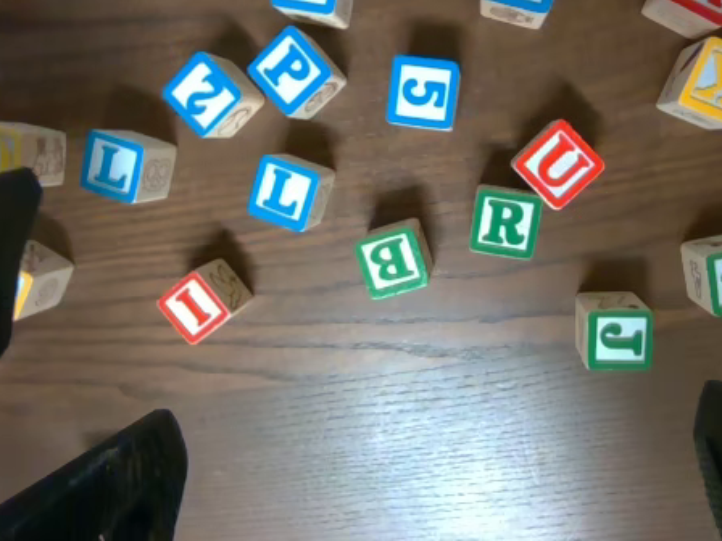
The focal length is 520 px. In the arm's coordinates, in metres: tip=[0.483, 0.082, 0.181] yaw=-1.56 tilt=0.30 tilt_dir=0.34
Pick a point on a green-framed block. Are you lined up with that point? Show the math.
Green-framed block: at (508, 208)
Spot straight below the gripper: (458, 264)
Offset right in the picture ≈ 0.023 m
Offset up in the picture ≈ 0.033 m
Picture right, in the arm's axes = (cos(yaw), sin(yaw)) = (cos(-1.56), sin(-1.56)) = (0.011, -1.000)
Picture up, in the arm's axes = (-sin(yaw), cos(yaw)) = (1.000, 0.011)
Move = offset right × picture right + offset up × picture up = 0.023 × (0.011, -1.000) + 0.033 × (1.000, 0.011) = (0.033, -0.023) m
Goal = tip + move = (0.483, 0.082) + (0.033, -0.023) = (0.516, 0.059) m
Distance to move = √(0.033² + (-0.023)²) = 0.040 m
Lined up (within 0.02 m)? 0.040 ≥ 0.02, so no
